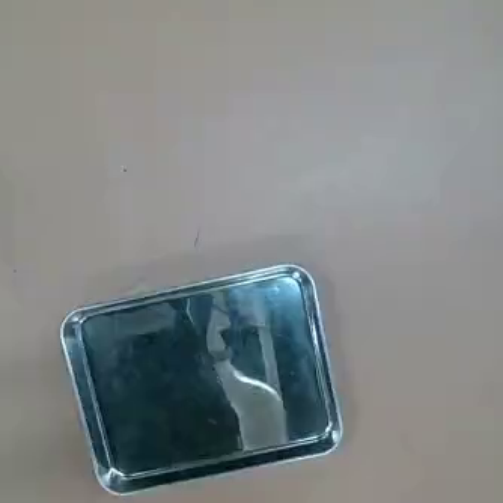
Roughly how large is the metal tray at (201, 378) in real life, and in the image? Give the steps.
Actual size ≈ 26.6 cm
Edge pixels: (79, 404), (327, 354)
Size in the image = sqrt((327 - 79)^2 + (404 - 354)^2) = 253 px
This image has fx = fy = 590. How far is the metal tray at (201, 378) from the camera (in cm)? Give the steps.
Depth = focal length * actual size / size in the image = 590 * 26.6 / 253 = 62.0 cm
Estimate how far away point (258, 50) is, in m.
0.583
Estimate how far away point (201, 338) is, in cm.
60.7
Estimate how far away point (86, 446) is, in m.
0.630
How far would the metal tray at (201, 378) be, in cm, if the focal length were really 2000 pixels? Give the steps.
Depth = focal length * actual size / size in the image = 2000 * 26.6 / 253 = 210.3 cm
